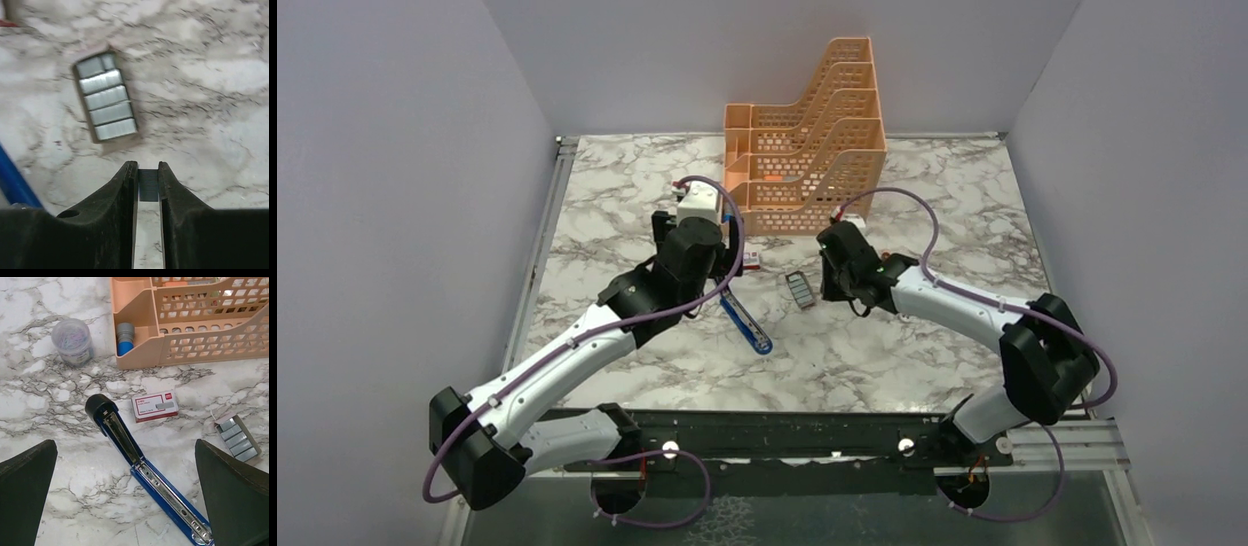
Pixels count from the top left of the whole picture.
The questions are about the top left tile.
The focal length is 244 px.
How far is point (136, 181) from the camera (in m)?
0.13
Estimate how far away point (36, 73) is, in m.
0.21
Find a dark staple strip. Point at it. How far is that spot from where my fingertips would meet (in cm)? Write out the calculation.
Where the fingertips would meet: at (147, 166), depth ≈ 14.9 cm
Dark staple strip: at (148, 186), depth ≈ 14.6 cm
Ahead = object depth - fingertip depth = 14.6 - 14.9 = -0.3 cm
Right of the fingertips ≈ 0.0 cm
Down from the fingertips ≈ 1.2 cm
Total distance = √(ahead² + right² + down²) = √((-0.3)² + 0.0² + 1.2²) = 1.2 cm
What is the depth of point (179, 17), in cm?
18.7
